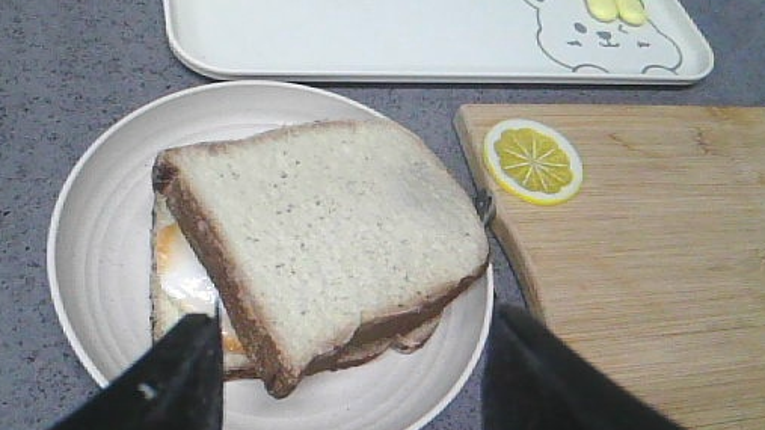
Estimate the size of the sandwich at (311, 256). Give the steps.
Physical size ≈ 15.4 cm
Endpoints: (152, 287), (481, 224)
Apparent size = √((481 - 152)² + (287 - 224)²) = 335 px
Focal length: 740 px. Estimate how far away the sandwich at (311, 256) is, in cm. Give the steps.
Distance = focal length · physical size / apparent size = 740 · 15.4 / 335 = 34.0 cm
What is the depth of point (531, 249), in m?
0.380
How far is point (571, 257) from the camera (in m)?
0.383
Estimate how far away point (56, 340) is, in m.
0.309
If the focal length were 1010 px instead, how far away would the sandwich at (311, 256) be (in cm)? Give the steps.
Distance = focal length · physical size / apparent size = 1010 · 15.4 / 335 = 46.4 cm
